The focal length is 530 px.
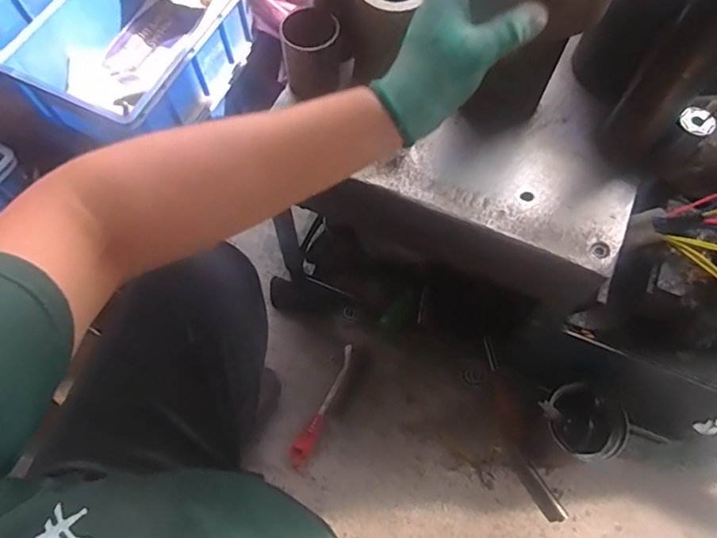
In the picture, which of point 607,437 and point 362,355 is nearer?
point 607,437

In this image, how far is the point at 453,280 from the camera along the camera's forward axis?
3.214 ft

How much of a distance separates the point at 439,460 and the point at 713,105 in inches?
27.42

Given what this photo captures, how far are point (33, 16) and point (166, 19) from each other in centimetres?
26.1

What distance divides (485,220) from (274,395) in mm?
542

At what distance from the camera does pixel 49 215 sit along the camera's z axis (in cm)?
34.9

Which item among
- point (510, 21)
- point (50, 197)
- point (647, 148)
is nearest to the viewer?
point (50, 197)

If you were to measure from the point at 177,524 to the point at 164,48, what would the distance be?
1.033 m

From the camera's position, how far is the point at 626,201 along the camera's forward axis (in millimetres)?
636

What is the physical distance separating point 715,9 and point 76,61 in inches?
41.07

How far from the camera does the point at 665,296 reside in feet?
2.284

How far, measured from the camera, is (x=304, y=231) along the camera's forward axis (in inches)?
43.34

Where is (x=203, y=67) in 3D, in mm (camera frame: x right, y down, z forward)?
(-296, -386, 1013)

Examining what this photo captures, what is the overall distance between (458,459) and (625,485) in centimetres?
30.2

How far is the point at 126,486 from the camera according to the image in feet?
1.081

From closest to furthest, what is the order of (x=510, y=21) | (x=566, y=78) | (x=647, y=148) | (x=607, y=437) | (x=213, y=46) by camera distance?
1. (x=510, y=21)
2. (x=647, y=148)
3. (x=566, y=78)
4. (x=607, y=437)
5. (x=213, y=46)

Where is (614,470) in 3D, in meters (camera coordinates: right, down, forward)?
(0.455, 0.359, 0.943)

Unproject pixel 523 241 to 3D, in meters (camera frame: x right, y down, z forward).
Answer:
(0.192, -0.032, 0.616)

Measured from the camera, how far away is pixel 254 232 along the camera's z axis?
3.656 feet

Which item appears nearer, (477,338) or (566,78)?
(566,78)

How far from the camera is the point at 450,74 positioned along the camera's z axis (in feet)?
1.307

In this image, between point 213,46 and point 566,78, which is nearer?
point 566,78

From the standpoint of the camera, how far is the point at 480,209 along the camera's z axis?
0.631 metres
